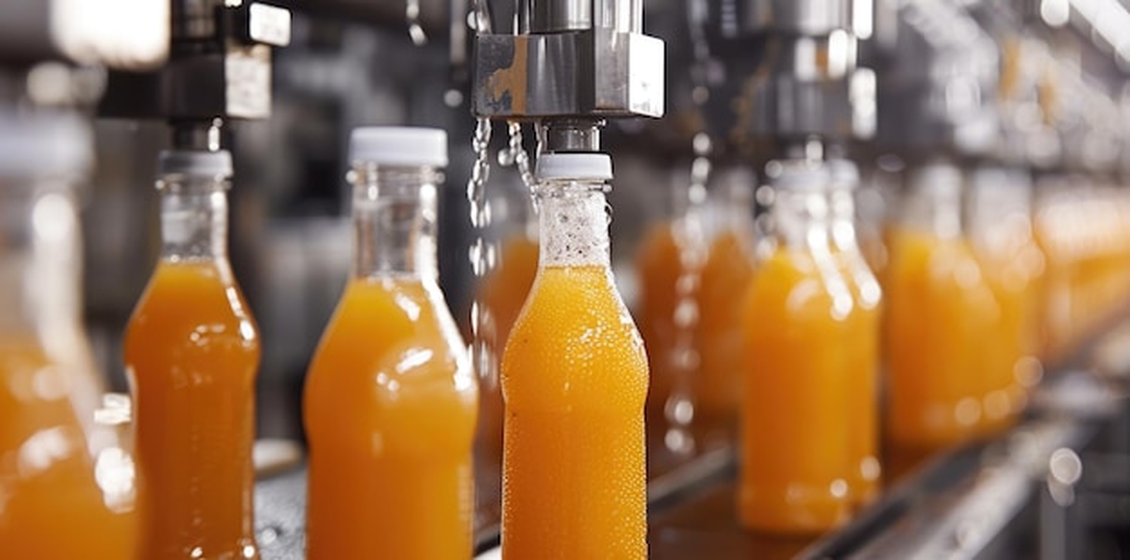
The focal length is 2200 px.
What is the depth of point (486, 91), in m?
0.841
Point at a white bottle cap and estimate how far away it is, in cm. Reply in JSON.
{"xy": [399, 147], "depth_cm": 82.6}
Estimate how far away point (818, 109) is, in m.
1.201
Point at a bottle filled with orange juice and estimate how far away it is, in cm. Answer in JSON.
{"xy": [800, 367], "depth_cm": 117.2}
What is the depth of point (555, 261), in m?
0.851
